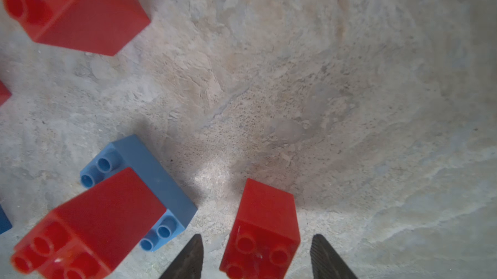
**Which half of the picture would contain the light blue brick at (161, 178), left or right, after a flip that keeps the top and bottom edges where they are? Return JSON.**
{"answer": "right"}

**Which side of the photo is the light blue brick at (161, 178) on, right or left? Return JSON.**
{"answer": "left"}

